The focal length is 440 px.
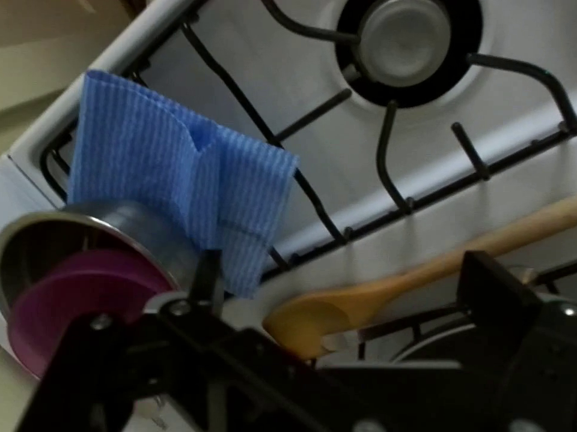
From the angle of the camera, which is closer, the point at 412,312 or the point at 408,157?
the point at 408,157

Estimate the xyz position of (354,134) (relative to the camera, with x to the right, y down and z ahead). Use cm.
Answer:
(5.3, -6.7, 36.7)

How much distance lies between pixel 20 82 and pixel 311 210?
53.6 cm

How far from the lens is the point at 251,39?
34.2cm

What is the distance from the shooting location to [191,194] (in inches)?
12.73

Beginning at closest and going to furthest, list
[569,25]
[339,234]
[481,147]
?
[569,25] < [481,147] < [339,234]

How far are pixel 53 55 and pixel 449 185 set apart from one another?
721mm

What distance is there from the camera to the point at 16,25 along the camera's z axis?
2.870 feet

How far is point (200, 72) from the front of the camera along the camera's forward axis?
360mm

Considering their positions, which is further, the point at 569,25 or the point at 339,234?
the point at 339,234

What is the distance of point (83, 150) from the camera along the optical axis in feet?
1.149

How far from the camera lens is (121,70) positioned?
0.362m

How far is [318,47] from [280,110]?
5.7 centimetres

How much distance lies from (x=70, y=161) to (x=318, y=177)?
0.803ft

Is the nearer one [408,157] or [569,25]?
[569,25]

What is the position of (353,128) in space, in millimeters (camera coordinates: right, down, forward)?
(52, -72, 364)

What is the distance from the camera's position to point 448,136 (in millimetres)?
342

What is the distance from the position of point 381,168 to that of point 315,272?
12.8 cm

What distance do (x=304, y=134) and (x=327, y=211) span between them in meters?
0.074

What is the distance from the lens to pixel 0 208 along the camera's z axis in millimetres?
434

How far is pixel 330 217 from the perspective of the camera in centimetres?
40.4

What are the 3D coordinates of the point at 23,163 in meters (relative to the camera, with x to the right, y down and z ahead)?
(-0.268, -0.053, 0.429)

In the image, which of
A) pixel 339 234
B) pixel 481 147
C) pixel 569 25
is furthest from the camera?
pixel 339 234
